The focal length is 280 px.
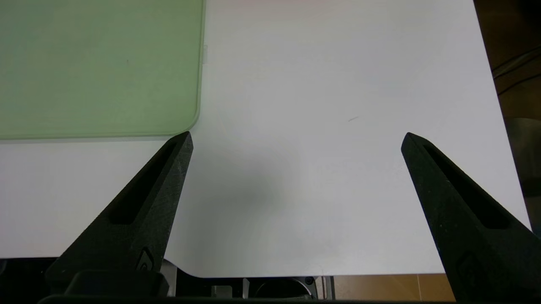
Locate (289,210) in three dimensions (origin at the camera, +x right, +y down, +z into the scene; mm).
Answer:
(20, 69, 330)

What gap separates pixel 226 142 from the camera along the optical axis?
1.156ft

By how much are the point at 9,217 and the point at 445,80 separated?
1.918 ft

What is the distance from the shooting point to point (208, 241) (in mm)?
322

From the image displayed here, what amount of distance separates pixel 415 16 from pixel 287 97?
233 mm

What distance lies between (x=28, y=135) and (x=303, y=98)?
0.363 m

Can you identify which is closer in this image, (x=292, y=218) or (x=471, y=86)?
(x=292, y=218)

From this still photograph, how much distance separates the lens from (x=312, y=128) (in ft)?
1.170

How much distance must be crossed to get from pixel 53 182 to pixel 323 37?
0.405 m

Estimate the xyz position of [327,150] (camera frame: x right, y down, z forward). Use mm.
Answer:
(70, -4, 349)

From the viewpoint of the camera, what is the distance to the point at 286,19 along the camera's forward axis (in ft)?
1.312

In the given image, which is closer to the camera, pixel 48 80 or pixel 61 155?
pixel 61 155

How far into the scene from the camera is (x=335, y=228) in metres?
0.325

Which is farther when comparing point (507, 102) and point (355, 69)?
point (507, 102)

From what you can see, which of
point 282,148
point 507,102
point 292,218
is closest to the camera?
point 292,218

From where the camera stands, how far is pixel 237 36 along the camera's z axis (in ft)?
1.286

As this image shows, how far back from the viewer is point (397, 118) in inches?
14.18

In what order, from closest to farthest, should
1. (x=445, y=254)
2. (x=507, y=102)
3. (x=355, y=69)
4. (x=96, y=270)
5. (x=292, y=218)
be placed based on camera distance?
(x=96, y=270), (x=445, y=254), (x=292, y=218), (x=355, y=69), (x=507, y=102)

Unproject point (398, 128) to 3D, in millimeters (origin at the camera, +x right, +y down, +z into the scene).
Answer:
(164, -32, 356)

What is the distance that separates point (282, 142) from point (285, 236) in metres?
0.116

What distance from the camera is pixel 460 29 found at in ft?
1.302

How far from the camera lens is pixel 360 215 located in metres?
0.329

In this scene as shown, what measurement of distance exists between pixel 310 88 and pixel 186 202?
0.716 feet
